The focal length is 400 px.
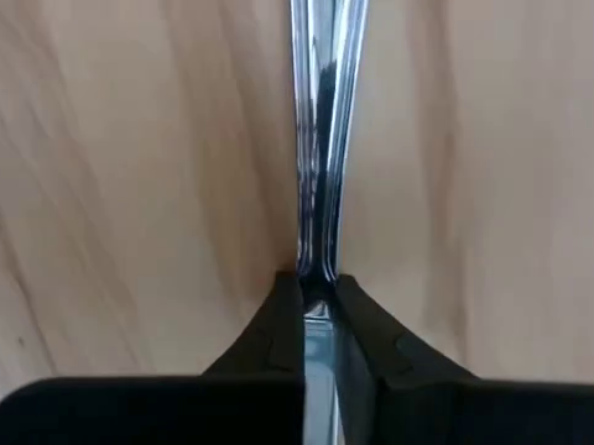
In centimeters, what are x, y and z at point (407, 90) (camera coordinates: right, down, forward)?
(2.8, -3.3, 10.3)

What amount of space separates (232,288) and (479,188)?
7.4 cm

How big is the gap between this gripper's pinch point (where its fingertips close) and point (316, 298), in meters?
0.02

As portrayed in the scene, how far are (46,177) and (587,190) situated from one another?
0.15m

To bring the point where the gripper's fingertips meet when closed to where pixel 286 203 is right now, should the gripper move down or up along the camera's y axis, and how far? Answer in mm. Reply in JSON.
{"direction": "up", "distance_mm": 24}

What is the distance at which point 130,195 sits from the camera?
0.10m

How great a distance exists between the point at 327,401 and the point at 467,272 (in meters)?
0.06

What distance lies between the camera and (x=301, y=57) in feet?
0.31

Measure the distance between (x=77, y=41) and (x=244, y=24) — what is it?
0.04 meters

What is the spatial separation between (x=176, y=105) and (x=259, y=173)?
2.6 cm

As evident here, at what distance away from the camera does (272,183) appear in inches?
4.03

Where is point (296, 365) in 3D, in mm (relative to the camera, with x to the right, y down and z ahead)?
(0, 22, 61)

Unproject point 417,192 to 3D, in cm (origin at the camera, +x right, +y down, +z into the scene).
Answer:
(3.3, -0.8, 11.1)

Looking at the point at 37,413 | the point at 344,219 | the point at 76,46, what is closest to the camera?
the point at 37,413

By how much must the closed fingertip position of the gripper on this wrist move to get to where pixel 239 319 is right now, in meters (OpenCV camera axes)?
(-0.021, 0.008, 0.002)

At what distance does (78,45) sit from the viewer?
86 millimetres

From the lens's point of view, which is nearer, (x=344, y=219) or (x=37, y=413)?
(x=37, y=413)

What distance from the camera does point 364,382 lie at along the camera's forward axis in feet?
0.22

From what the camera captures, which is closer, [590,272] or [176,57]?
[176,57]

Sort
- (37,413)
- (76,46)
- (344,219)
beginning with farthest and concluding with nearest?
1. (344,219)
2. (76,46)
3. (37,413)

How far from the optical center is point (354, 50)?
0.10m

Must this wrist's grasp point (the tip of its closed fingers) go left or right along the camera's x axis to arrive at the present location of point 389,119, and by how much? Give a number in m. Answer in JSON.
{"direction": "right", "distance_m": 0.018}

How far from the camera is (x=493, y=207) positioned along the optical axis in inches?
4.58

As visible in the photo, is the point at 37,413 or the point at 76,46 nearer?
the point at 37,413

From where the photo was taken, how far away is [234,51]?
93mm

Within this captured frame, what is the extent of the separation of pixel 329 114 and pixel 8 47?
0.07 m

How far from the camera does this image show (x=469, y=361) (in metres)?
0.13
